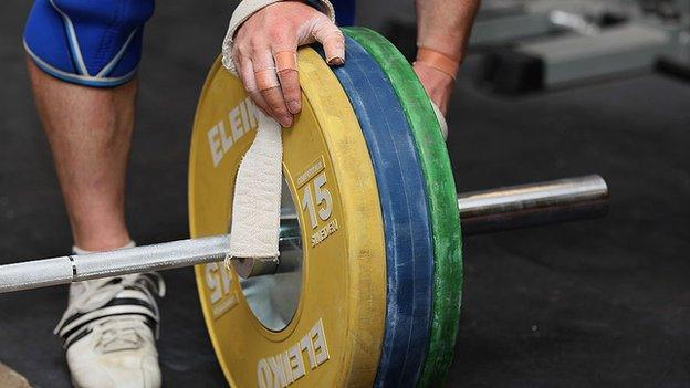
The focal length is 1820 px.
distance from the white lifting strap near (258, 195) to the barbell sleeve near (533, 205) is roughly 0.38 meters
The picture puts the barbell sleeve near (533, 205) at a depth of 2.33 meters.
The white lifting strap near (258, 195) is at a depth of 2.16 meters.
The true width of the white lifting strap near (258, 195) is 0.05 meters.
